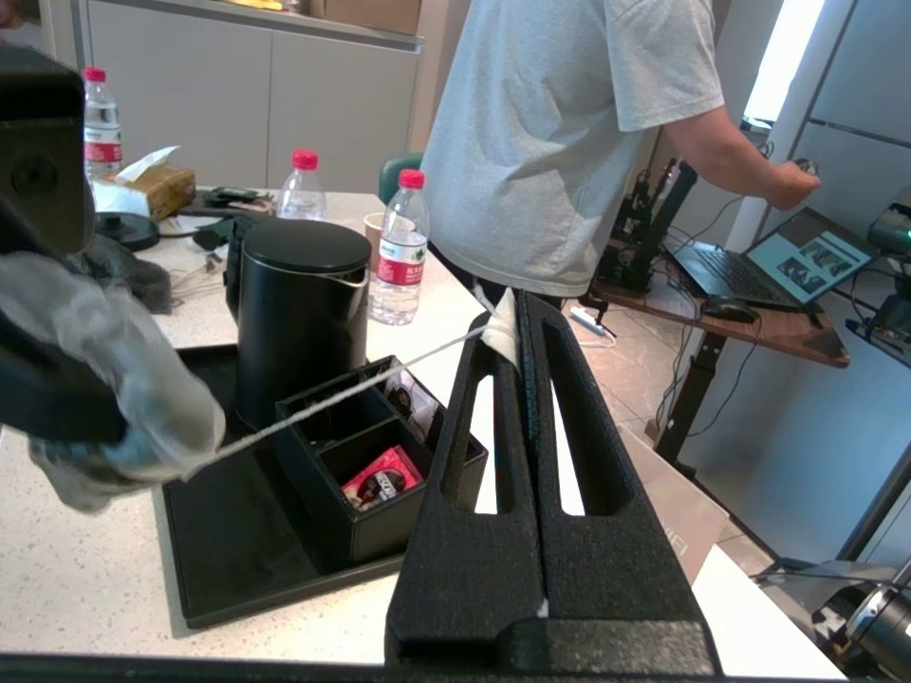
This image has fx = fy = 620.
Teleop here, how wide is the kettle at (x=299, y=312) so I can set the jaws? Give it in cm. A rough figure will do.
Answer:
Around 12 cm, I'd say.
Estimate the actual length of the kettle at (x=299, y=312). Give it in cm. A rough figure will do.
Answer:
close to 17 cm
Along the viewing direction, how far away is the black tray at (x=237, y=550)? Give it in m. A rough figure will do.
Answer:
Roughly 0.48 m from the viewpoint.
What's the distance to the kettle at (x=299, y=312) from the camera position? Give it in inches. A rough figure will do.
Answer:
Roughly 22 in from the viewpoint.
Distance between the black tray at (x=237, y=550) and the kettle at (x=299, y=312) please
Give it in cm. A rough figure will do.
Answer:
21 cm or so.
